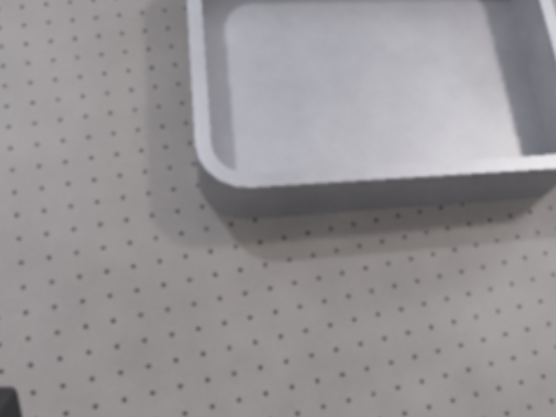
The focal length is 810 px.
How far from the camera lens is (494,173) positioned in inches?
13.92

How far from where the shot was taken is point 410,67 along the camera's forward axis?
408 millimetres

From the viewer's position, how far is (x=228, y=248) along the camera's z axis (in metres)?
0.368

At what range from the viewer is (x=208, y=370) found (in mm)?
346

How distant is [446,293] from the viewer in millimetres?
365

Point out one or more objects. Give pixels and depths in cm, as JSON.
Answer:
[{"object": "tray", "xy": [375, 68], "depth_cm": 40.7}]

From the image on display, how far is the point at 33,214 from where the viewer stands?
14.54 inches

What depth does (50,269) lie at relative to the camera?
0.360 m
